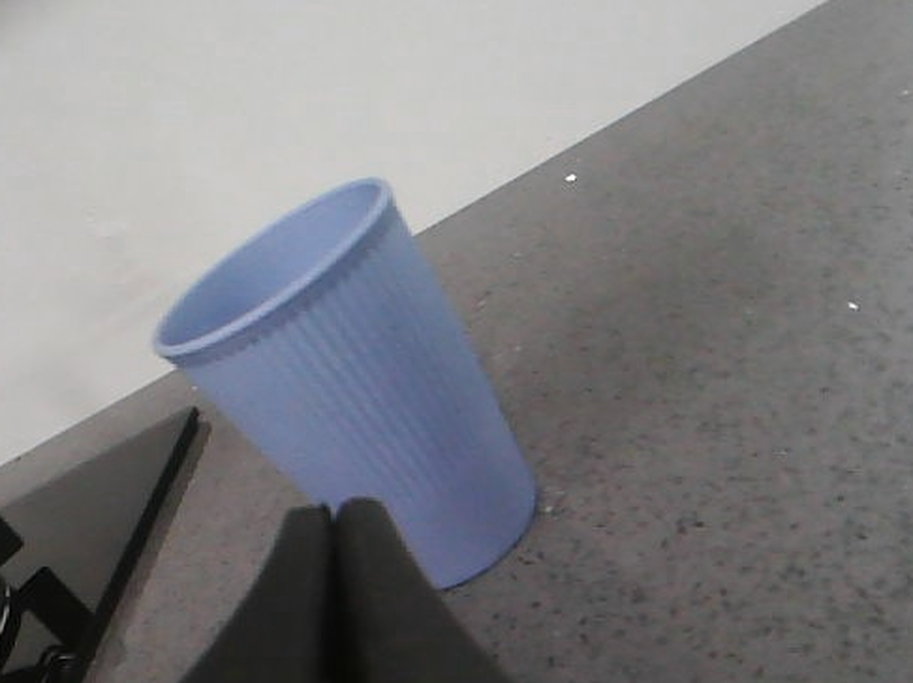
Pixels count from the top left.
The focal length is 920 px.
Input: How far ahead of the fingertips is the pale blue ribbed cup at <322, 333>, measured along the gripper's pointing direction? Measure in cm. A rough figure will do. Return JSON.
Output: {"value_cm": 11}
